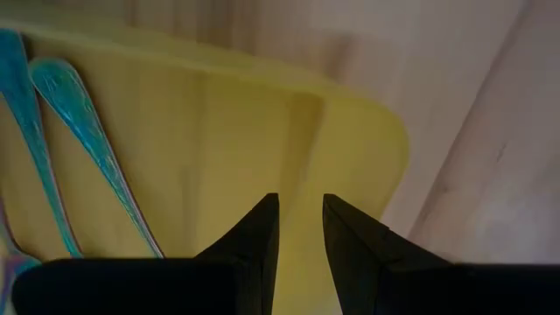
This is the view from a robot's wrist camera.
Is the tool tip left of the yellow tray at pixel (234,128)?
No
Is the tool tip left of the iridescent blue-teal utensil at pixel (53,74)?
No
How far in front of the tool tip does the iridescent blue-teal utensil at pixel (53,74) sit along the gripper's pointing direction, ignoring sideways offset? Roughly is fine.
Approx. 31 millimetres
What's the range from the camera to the yellow tray? Roughly is fine.
Approx. 142 millimetres
